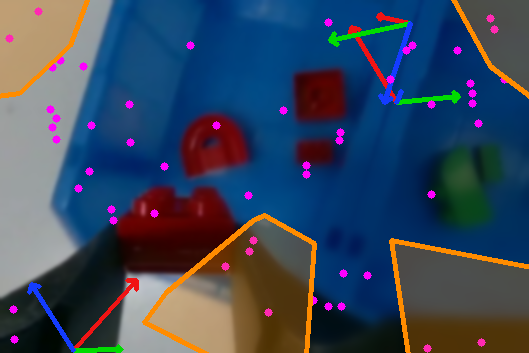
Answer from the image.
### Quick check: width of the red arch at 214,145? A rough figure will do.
about 47 mm

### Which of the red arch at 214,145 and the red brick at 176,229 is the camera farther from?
the red arch

